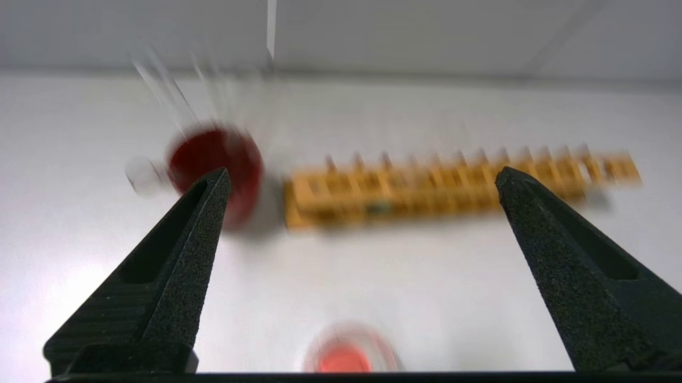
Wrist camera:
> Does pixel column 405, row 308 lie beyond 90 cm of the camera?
no
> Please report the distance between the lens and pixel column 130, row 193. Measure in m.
0.370 m
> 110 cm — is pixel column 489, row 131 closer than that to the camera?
yes
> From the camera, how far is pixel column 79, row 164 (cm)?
37.2 cm
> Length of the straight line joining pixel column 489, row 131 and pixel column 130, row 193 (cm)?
47.0 cm
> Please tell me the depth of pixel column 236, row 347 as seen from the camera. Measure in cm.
32.9 cm
